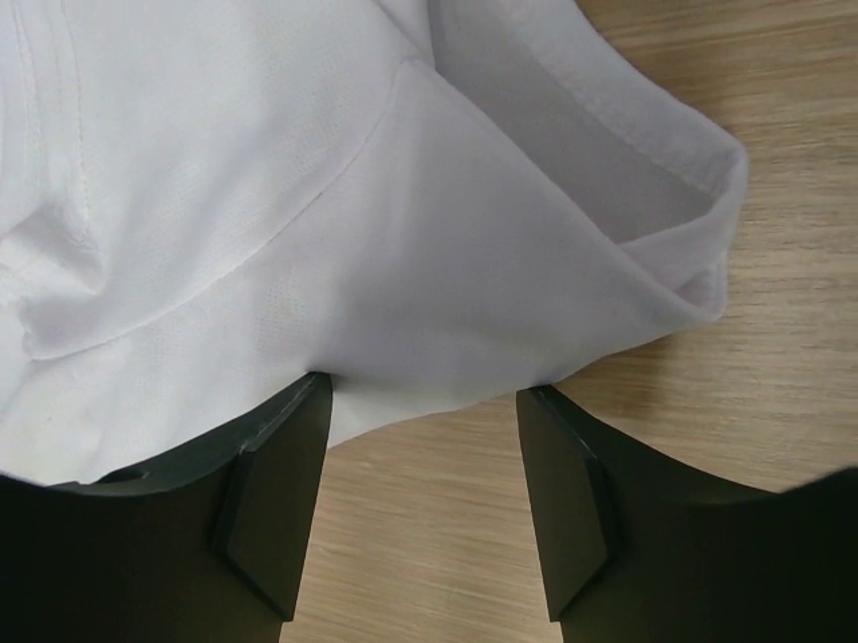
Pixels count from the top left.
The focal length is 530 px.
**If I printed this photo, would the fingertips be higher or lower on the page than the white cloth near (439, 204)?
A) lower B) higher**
A

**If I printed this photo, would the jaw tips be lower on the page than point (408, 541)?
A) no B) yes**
A

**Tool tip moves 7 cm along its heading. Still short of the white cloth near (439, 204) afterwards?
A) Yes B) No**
B

